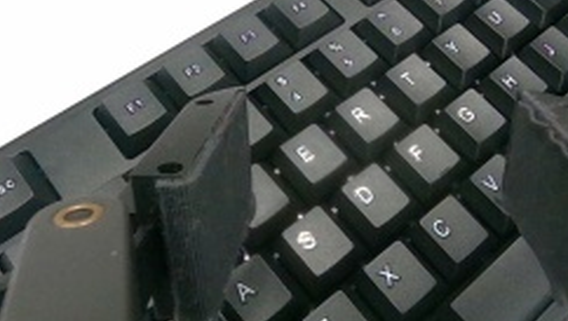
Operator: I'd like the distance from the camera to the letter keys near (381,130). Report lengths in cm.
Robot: approximately 13.5 cm
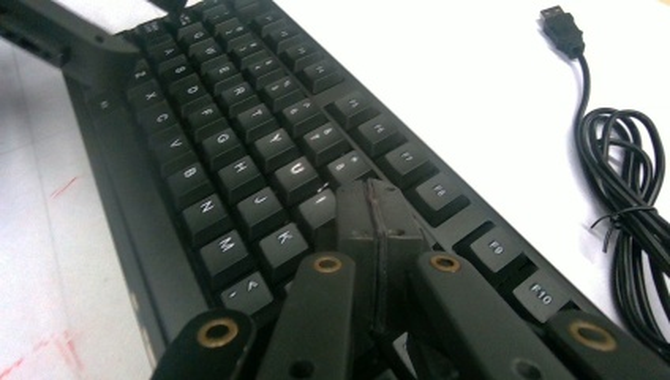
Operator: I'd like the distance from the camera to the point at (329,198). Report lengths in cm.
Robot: approximately 13.1 cm
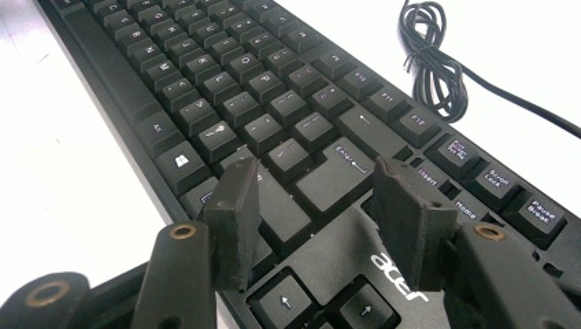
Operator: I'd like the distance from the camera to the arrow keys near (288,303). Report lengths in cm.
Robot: approximately 10.0 cm
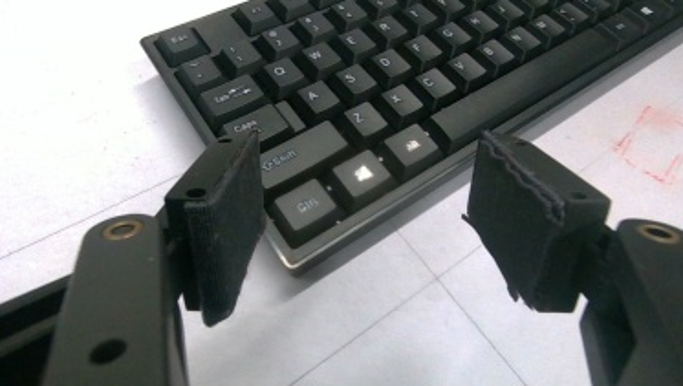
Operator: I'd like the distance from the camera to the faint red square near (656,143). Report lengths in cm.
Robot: approximately 18.6 cm
